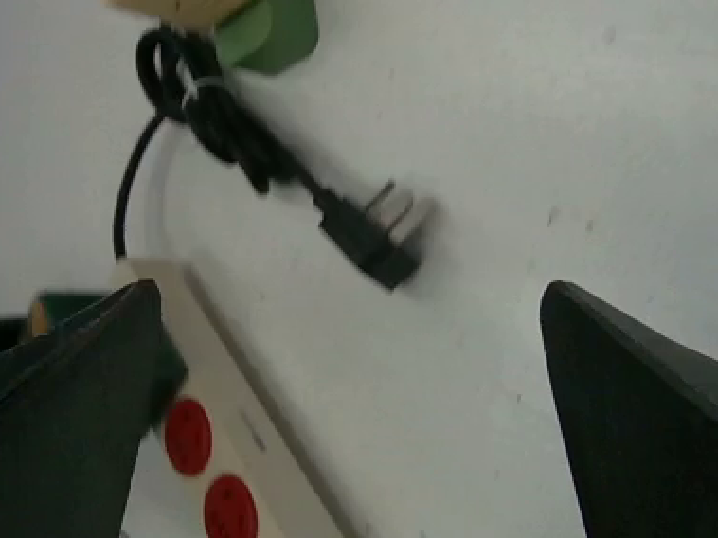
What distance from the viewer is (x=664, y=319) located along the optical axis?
0.783 feet

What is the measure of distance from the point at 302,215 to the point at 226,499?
133mm

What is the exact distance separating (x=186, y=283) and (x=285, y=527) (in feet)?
0.57

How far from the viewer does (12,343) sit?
0.36 m

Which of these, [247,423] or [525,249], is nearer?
[525,249]

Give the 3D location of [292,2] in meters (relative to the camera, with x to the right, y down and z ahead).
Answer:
(-0.032, -0.127, 0.347)

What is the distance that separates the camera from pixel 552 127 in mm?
266

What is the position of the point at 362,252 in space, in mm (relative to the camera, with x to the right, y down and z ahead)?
(1, -7, 293)

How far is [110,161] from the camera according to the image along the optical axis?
0.51 meters

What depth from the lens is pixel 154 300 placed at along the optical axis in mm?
147

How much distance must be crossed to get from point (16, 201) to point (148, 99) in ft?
0.86

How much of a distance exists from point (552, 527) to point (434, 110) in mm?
164

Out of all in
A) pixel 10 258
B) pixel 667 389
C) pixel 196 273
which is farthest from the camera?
pixel 10 258

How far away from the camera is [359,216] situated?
0.30 metres

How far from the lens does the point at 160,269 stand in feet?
1.35

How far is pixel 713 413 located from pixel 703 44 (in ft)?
0.59

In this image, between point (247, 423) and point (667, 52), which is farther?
point (247, 423)

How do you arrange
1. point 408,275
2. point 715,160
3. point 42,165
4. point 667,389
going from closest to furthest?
point 667,389, point 715,160, point 408,275, point 42,165

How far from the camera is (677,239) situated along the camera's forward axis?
0.23 meters

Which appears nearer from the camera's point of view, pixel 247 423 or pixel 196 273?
pixel 247 423

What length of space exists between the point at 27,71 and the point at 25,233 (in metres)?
0.14

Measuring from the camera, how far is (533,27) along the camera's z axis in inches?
10.63

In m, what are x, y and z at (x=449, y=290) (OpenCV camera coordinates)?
(0.036, 0.008, 0.300)
